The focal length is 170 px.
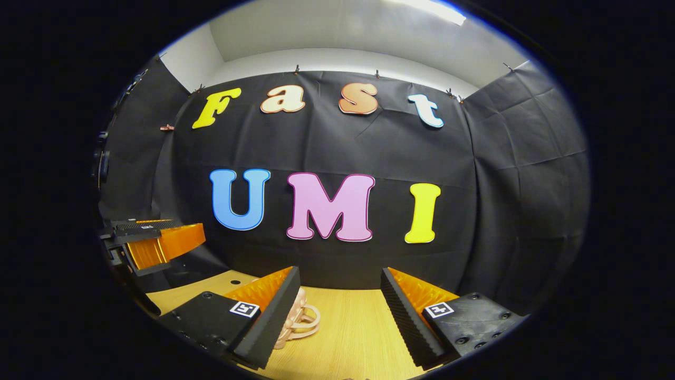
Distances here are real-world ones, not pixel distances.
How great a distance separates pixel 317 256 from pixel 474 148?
112.6 cm

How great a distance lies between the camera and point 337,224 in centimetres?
67.2

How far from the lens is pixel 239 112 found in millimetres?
661

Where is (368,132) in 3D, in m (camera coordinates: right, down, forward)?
(0.137, -0.320, 0.709)

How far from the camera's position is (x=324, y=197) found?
0.670m

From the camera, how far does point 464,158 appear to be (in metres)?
0.730

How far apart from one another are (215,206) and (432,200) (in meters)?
1.021

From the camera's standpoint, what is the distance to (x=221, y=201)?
0.633 metres

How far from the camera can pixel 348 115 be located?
0.714 meters

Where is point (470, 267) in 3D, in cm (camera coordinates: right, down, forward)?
(76.8, 48.4, 65.4)

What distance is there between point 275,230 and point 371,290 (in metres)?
0.572

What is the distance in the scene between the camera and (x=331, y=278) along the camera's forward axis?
0.695 m

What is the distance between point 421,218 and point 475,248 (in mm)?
472

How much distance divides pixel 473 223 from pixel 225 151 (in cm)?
137.9

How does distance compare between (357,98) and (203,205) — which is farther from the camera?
(357,98)

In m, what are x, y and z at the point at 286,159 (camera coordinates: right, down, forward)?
(-0.223, -0.171, 0.674)

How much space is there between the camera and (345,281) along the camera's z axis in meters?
0.695

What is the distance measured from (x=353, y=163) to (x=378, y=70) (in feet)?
2.802

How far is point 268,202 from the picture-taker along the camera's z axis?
0.659m
